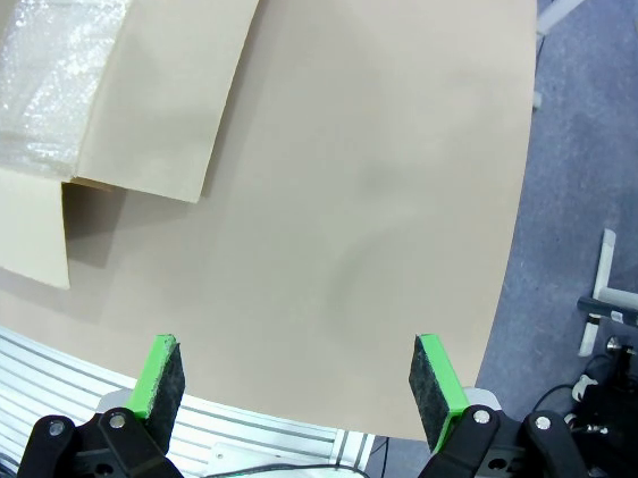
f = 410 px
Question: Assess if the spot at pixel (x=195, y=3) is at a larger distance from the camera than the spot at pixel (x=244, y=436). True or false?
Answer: False.

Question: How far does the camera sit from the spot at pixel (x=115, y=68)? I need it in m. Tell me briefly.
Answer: The depth is 0.327 metres.

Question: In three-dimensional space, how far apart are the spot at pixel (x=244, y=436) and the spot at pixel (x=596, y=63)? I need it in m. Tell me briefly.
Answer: About 1.839 metres.

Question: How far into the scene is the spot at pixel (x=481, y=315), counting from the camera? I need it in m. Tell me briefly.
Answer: Somewhere near 0.436 metres.

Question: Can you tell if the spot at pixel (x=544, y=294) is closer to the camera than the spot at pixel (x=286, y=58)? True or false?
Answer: False.

